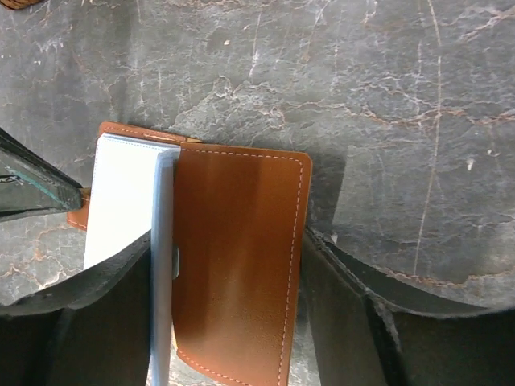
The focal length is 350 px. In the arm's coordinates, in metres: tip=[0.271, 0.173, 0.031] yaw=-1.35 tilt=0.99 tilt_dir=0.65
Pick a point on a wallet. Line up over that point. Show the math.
Wallet: at (241, 185)
Going straight down, the gripper lands at: (231, 233)
Gap right in the image ≈ 0.007 m
Gap up in the image ≈ 0.021 m
Image right, in the arm's axes = (cos(yaw), sin(yaw)) = (cos(-1.35), sin(-1.35)) = (0.219, -0.976)
Image up, in the arm's axes = (-sin(yaw), cos(yaw)) = (0.976, 0.219)
Move = gap right * image right + gap up * image up = 0.007 * (0.219, -0.976) + 0.021 * (0.976, 0.219) = (0.022, -0.002) m
Goal = tip + move = (0.271, 0.173) + (0.022, -0.002) = (0.293, 0.171) m
Length of the move = sqrt(0.022^2 + (-0.002)^2) = 0.022 m
Lined up already (within 0.02 m)? 0.022 >= 0.02, so no
